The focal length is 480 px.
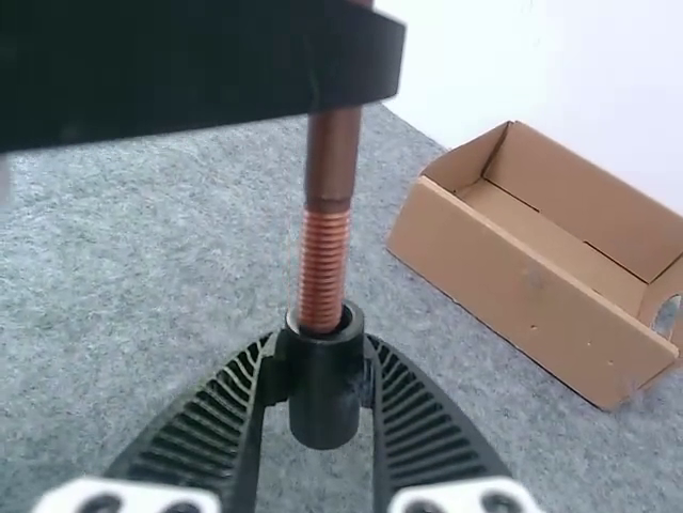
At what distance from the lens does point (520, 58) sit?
1.478 ft

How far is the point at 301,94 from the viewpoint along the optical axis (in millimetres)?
76

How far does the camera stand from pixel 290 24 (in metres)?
0.07

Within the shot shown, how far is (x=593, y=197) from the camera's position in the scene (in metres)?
0.44

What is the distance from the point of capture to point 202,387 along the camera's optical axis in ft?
0.33

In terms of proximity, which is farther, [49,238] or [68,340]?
[49,238]

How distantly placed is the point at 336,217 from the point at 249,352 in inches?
1.63

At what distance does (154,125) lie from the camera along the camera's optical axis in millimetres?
64

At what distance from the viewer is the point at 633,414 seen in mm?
324

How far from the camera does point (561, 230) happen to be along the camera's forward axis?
0.47 meters

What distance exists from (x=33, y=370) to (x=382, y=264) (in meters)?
0.22

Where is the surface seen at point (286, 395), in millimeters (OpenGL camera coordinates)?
(-17, -36, -124)

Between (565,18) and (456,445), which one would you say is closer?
(456,445)

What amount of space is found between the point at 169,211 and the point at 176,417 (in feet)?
0.84

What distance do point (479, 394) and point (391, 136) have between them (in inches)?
11.49

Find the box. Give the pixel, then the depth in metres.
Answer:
(534, 273), 0.302 metres

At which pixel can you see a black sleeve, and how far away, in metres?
[322, 374], 0.117 metres

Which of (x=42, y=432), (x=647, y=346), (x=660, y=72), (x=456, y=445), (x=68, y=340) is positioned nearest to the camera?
(x=456, y=445)

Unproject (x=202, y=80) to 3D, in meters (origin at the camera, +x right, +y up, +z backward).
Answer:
(-0.020, 0.024, -0.065)
